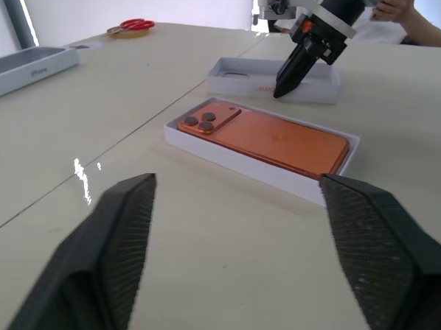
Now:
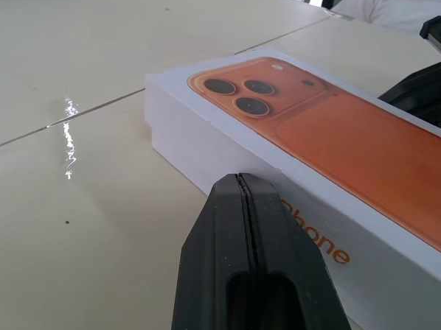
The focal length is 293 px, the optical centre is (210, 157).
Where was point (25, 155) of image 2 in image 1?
[109, 157]
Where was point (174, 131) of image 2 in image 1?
[174, 129]
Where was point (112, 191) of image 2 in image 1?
[153, 161]
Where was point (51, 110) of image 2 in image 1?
[109, 137]
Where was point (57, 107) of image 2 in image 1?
[111, 135]
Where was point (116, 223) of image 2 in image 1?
[159, 171]
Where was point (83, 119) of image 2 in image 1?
[127, 137]
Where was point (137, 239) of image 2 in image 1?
[169, 174]
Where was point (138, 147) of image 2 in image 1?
[158, 143]
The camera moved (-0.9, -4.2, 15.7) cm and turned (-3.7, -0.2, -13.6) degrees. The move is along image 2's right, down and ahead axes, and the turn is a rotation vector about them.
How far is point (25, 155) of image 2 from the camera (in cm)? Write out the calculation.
Same point in image 1: (109, 157)
Lens distortion: small
Corrected for the turn = (109, 157) rotated by (3.7, 0.2, 13.6) degrees = (115, 114)
Disparity in x = 115 − 25 = 90 px
Pixels from centre = 115 − 210 = -95 px
Depth = (focal length × move right − pixels from centre × move ahead) ÷ disparity = (293 × (-0.9) − (-95) × 15.7) ÷ 90 = (-263.7 − (-1491.5)) ÷ 90 = 1227.8 ÷ 90 = 13.6 cm
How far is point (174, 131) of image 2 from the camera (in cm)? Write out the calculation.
Same point in image 1: (174, 129)
Lens distortion: small
Corrected for the turn = (174, 129) rotated by (3.7, 0.2, 13.6) degrees = (185, 102)
Disparity in y = 102 − 131 = -29 px
Pixels from centre = 102 − 157 = -55 px
Depth = (focal length × move down − pixels from centre × move ahead) ÷ disparity = (293 × (-4.2) − (-55) × 15.7) ÷ (-29) = (-1230.6 − (-863.5)) ÷ (-29) = -367.1 ÷ (-29) = 12.7 cm
